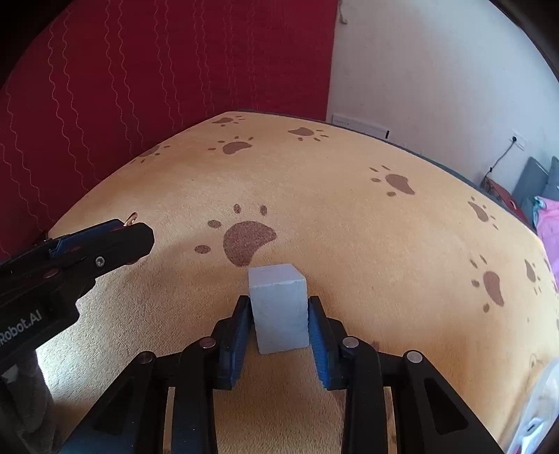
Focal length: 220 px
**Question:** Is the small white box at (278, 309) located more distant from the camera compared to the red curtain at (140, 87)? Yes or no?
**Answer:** no

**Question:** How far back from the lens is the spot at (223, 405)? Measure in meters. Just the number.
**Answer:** 0.090

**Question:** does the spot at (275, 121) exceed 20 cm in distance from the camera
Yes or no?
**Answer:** yes

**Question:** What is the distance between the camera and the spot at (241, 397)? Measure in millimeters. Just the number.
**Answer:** 94

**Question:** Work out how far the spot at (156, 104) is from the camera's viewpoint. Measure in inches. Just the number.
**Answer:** 10.7

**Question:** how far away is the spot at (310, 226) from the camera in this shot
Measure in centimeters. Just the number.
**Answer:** 17.6

